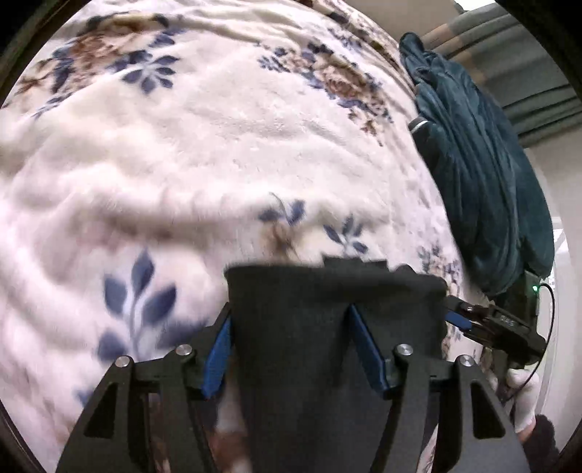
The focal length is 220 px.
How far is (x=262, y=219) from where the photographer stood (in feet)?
0.478

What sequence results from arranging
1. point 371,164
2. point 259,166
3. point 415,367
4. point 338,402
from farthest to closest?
point 371,164 → point 259,166 → point 338,402 → point 415,367

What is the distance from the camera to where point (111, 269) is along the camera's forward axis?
0.092m

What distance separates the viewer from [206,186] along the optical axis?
0.128 m

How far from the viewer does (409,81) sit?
39.0cm

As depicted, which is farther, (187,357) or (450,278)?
(450,278)

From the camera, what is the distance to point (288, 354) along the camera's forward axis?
10.9cm

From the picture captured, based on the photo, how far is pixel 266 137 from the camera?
164 millimetres

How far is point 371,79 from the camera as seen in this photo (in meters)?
0.279

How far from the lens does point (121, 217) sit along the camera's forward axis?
0.097m

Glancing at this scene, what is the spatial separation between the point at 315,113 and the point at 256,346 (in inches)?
8.73

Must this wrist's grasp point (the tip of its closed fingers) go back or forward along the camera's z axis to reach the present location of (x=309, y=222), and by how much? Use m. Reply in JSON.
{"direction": "forward", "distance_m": 0.038}

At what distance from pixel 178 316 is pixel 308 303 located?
0.235ft

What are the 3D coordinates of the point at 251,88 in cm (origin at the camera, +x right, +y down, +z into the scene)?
(-3.7, -14.5, 16.6)

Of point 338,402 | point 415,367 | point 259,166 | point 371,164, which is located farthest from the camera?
point 371,164

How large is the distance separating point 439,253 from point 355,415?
0.291 m

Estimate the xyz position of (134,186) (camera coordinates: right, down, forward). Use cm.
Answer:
(-8.8, -3.3, 9.9)

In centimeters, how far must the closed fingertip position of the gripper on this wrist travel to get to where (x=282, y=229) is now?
5.3

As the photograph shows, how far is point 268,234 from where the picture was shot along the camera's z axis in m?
0.149

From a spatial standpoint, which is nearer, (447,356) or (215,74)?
(215,74)

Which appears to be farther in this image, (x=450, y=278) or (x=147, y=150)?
(x=450, y=278)

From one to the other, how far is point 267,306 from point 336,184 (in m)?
0.134

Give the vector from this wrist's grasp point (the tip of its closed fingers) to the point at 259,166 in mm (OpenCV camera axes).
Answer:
(-24, -94, 26)

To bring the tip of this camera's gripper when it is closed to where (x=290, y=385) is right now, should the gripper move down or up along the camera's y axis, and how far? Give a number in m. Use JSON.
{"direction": "down", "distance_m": 0.040}

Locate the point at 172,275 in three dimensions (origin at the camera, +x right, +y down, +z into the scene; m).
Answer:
(-0.066, 0.016, 0.111)

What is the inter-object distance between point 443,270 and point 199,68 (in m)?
0.416

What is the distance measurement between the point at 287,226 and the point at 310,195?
35 millimetres
